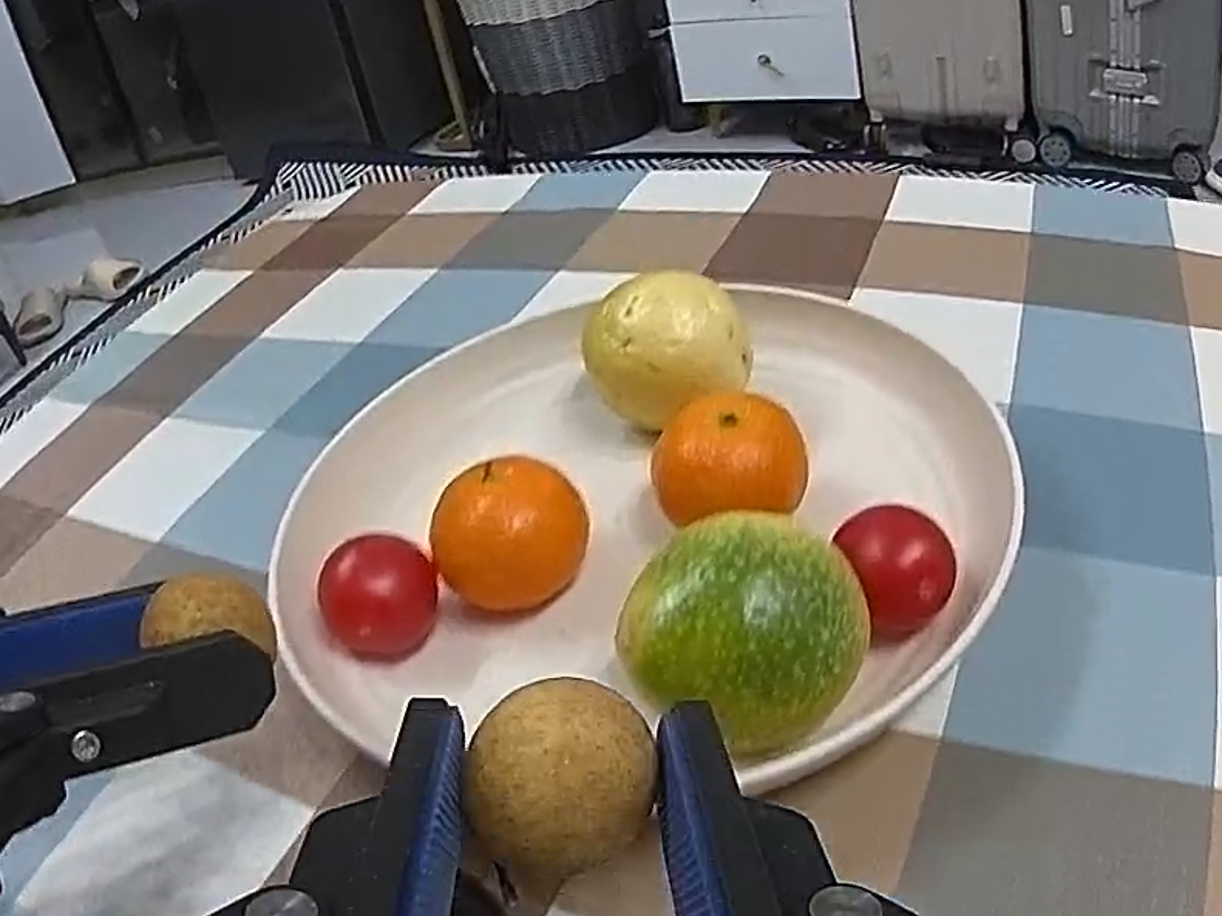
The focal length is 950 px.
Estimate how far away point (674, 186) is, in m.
0.481
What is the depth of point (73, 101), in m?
2.615
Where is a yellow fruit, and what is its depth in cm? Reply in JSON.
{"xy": [661, 345], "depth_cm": 27.7}
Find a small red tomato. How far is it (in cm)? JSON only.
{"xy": [901, 553], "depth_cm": 21.0}
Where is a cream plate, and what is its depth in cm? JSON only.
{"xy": [893, 420], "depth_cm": 27.9}
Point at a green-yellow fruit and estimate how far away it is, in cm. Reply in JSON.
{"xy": [746, 617], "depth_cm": 18.2}
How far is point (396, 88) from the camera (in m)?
2.077
